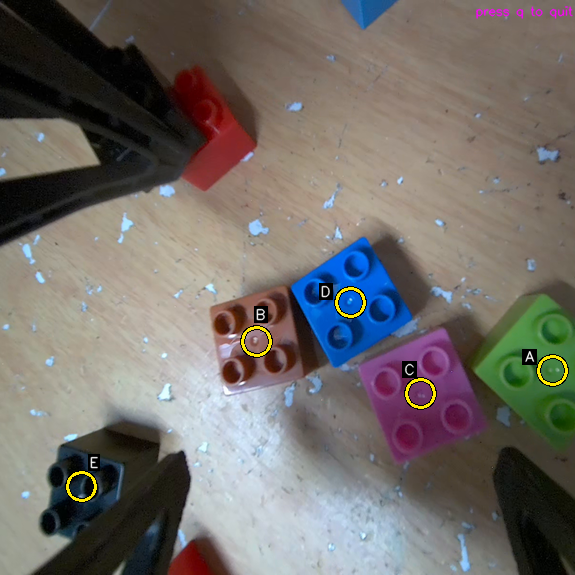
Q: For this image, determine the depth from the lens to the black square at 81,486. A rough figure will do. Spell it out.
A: Five inches.
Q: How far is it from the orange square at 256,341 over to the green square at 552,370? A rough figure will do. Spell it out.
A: Four inches.
